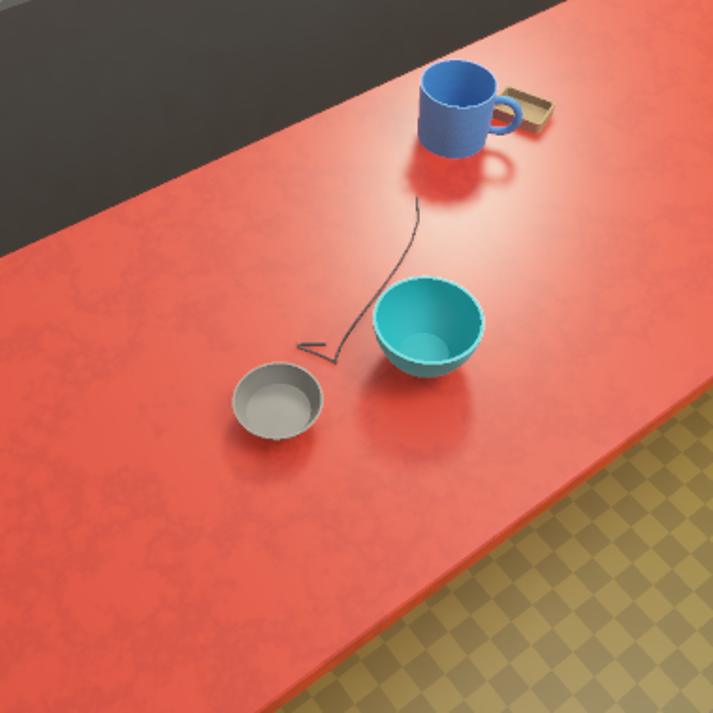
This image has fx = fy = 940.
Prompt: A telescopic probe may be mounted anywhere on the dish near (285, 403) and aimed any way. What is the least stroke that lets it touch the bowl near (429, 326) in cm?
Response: 7 cm

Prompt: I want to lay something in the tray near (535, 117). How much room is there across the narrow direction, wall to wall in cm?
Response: 4 cm

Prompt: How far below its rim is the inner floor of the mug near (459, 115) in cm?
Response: 8 cm

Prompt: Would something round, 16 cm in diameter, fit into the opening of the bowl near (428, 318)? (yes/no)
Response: no

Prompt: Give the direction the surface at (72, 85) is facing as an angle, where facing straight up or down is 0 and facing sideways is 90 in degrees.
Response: 90 deg

